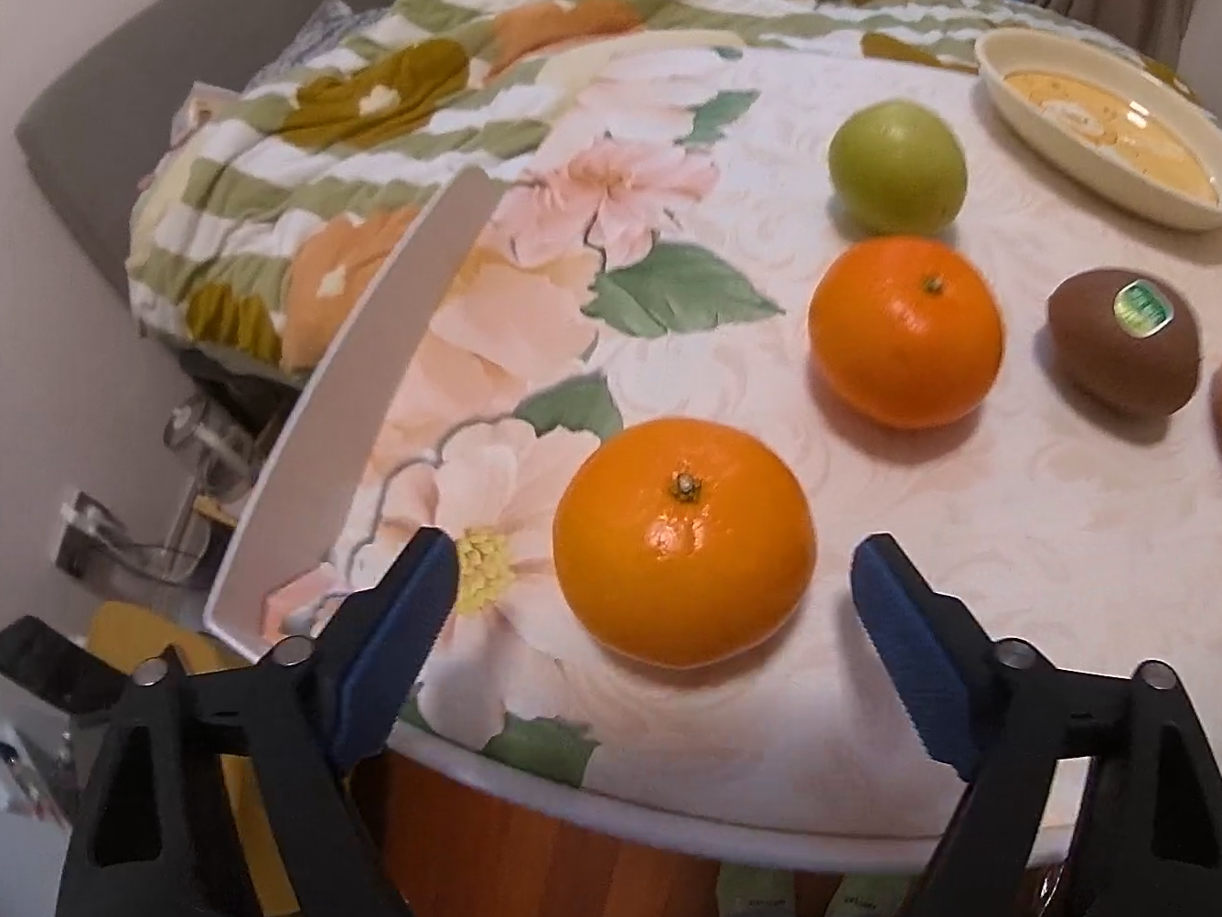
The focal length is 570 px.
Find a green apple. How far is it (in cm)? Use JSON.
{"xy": [896, 166], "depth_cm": 17.6}
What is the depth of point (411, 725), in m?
0.112
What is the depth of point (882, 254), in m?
0.146
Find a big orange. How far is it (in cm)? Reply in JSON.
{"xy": [683, 540], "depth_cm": 10.5}
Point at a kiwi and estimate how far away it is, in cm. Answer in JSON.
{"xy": [1124, 341], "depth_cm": 13.0}
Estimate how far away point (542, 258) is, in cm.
22.4
